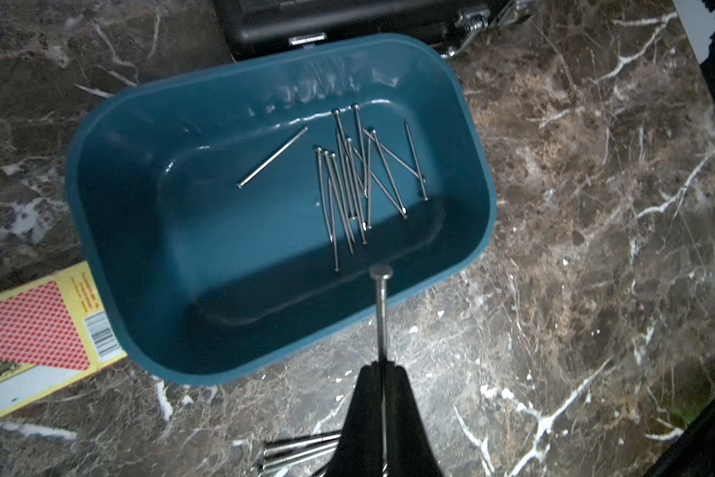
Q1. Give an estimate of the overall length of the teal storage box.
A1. 24.9 centimetres

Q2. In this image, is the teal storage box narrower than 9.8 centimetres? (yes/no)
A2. no

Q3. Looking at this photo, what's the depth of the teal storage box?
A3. 18.3 centimetres

